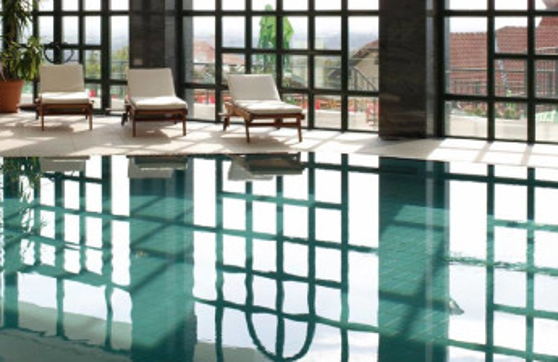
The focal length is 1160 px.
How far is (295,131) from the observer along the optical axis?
17.0 meters

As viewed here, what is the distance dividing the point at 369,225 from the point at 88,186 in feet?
11.1

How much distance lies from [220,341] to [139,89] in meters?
10.7

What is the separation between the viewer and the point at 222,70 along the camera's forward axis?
59.7ft

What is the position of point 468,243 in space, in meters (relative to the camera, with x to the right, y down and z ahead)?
(1.52, 0.50, 9.49)

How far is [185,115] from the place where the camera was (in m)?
16.5

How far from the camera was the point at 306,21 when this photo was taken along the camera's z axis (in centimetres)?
1737

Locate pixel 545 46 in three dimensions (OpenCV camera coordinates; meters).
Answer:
(3.53, -1.80, 15.54)

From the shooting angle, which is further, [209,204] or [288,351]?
[209,204]

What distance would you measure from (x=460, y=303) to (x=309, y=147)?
25.2ft

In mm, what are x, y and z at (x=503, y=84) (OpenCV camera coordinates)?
(3031, -1308, 15836)

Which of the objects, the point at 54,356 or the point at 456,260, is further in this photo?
the point at 456,260

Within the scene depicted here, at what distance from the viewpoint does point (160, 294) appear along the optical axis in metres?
7.67

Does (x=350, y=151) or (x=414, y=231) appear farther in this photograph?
(x=350, y=151)

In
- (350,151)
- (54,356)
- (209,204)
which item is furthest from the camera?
(350,151)

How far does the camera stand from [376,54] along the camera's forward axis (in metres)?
16.8

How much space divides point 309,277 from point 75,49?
39.6 ft

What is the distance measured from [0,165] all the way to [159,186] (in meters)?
2.42

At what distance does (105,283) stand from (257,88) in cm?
885

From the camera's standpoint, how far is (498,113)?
15889 mm

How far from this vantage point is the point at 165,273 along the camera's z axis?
325 inches

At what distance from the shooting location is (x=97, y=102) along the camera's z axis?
763 inches

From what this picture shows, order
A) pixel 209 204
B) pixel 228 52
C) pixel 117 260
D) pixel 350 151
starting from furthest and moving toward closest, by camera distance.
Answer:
pixel 228 52
pixel 350 151
pixel 209 204
pixel 117 260
